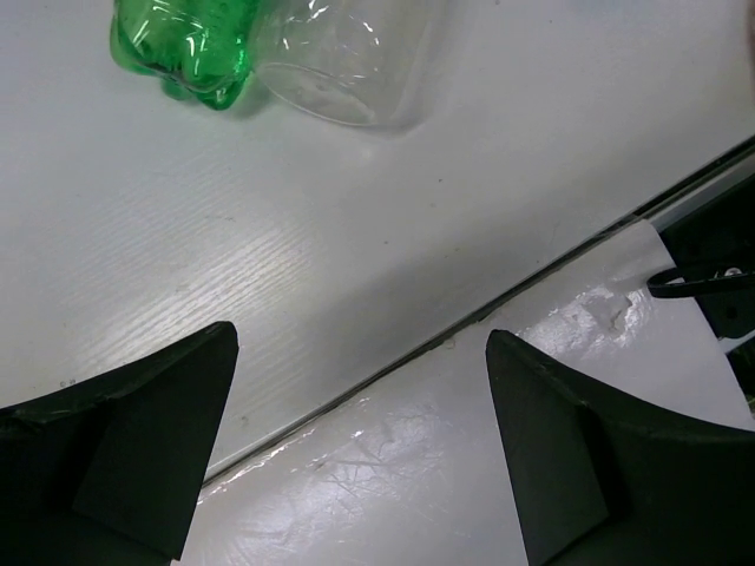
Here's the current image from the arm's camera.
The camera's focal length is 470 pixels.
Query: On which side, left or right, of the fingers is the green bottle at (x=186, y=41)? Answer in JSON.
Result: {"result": "left"}
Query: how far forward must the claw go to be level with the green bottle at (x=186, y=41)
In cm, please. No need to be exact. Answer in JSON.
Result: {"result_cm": 13}
